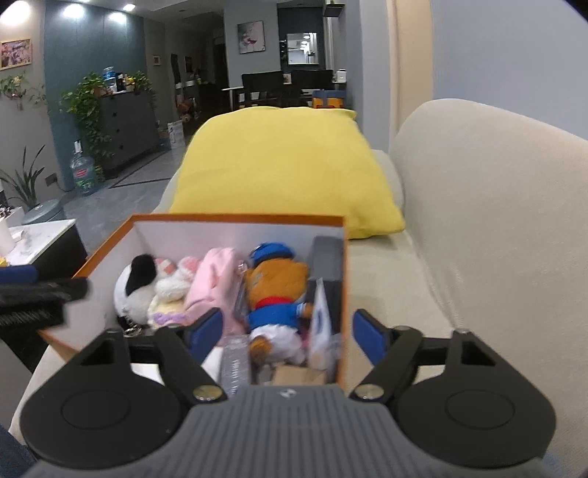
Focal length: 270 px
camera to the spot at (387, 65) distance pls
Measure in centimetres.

Approximately 128.4 cm

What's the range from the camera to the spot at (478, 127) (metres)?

Approximately 0.331 m

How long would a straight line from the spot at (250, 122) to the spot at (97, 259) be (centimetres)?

Approximately 41.1 cm

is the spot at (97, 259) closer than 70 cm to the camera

Yep

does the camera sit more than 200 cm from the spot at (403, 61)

Nope

